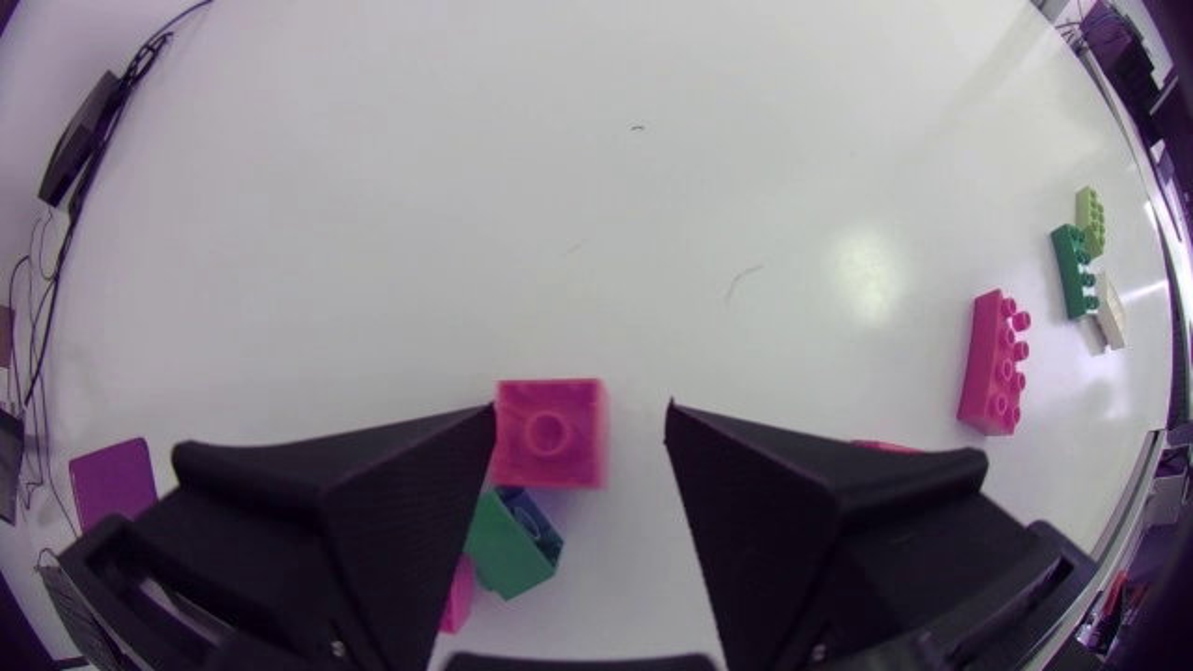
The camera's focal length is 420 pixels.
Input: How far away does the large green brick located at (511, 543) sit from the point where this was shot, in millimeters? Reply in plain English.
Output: In this image, the depth of the large green brick located at (511, 543) is roughly 106 millimeters.
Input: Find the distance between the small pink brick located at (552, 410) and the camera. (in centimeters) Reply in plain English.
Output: The small pink brick located at (552, 410) appears at a camera distance of 12.0 centimeters.
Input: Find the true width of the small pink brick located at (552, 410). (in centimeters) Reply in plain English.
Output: The real width of the small pink brick located at (552, 410) is roughly 3.2 centimeters.
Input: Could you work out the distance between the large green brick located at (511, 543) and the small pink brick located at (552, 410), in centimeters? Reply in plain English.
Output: The Euclidean distance from the large green brick located at (511, 543) to the small pink brick located at (552, 410) measures 4.1 centimeters.
